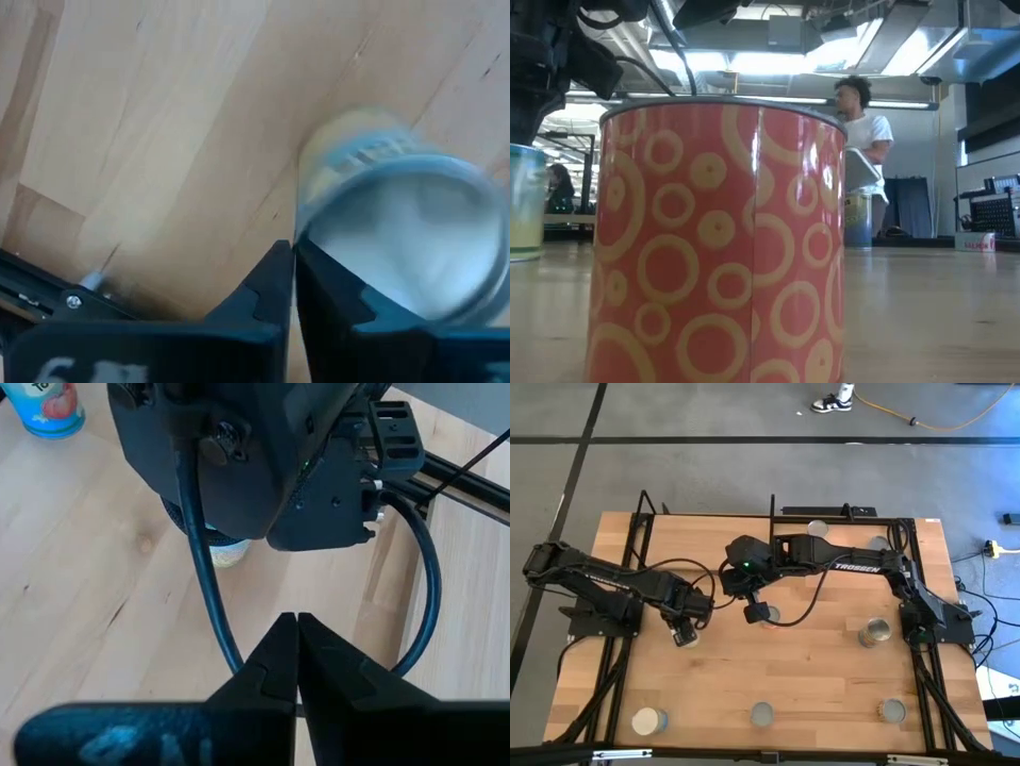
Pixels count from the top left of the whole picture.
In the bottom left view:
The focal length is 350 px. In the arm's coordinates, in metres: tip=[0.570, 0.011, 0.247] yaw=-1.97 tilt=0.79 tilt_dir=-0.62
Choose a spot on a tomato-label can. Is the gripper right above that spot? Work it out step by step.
Tomato-label can: at (42, 407)
Going straight down, the gripper lands at: (215, 691)
Offset right in the image ~ -0.197 m
Offset up in the image ~ 0.264 m
Image right, in the arm's axes = (cos(yaw), sin(yaw)) = (cos(-1.97), sin(-1.97)) = (-0.389, -0.921)
Image up, in the arm's axes = (-sin(yaw), cos(yaw)) = (0.921, -0.389)
Move = offset right * image right + offset up * image up = -0.197 * (-0.389, -0.921) + 0.264 * (0.921, -0.389) = (0.320, 0.079) m
Goal = tip + move = (0.570, 0.011) + (0.320, 0.079) = (0.890, 0.090) m
Length of the move = sqrt(0.320**2 + 0.079**2) = 0.330 m
Lined up (within 0.02 m)? 0.330 >= 0.02, so no
